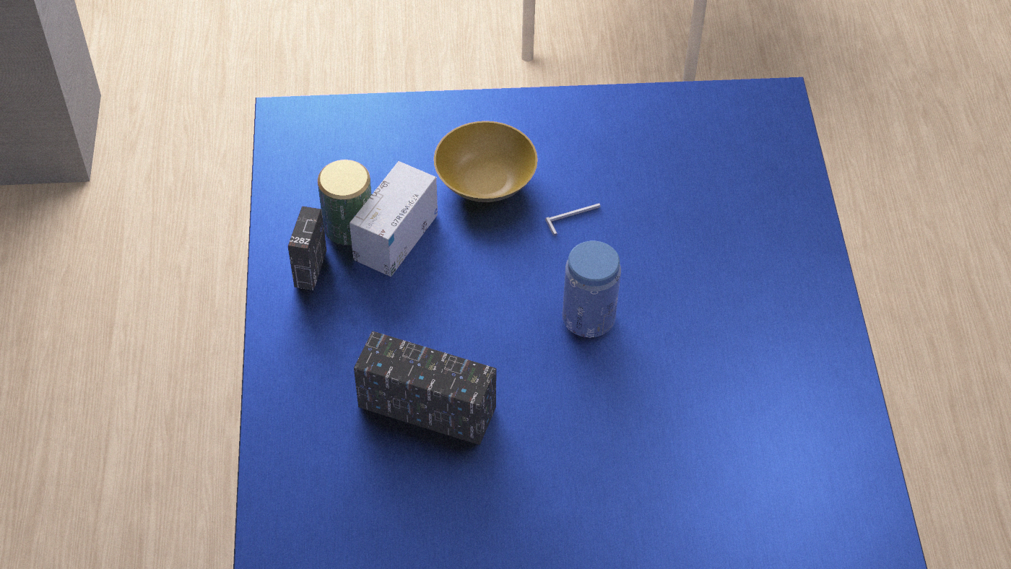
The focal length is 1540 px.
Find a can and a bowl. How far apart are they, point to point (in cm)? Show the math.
Can: at (342, 197), depth ≈ 214.7 cm
Bowl: at (485, 160), depth ≈ 233.0 cm
Difference across the image ≈ 20.7 cm
Depth difference = 233.0 − 214.7 = 18.3 cm
Distance = √(difference across the image² + depth difference²) = √(20.7² + 18.3²) = 27.6 cm
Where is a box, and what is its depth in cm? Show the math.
Pixel: (425, 387)
Edges: (355, 365), (494, 408)
Size in pixels = √((494 − 355)² + (408 − 365)²) = 145 px
Physical size ≈ 19.0 cm
Distance from the camera = focal length × physical size / size in pixels = 1540 × 19.0 / 145 = 201.8 cm
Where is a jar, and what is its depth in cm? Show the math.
Pixel: (591, 289)
Edges: (564, 286), (618, 291)
Size in pixels = √((618 − 564)² + (291 − 286)²) = 54 px
Physical size ≈ 7.2 cm
Distance from the camera = focal length × physical size / size in pixels = 1540 × 7.2 / 54 = 205.3 cm
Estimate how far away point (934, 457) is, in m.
2.97
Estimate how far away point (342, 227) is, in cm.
219.6
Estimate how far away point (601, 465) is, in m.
2.02
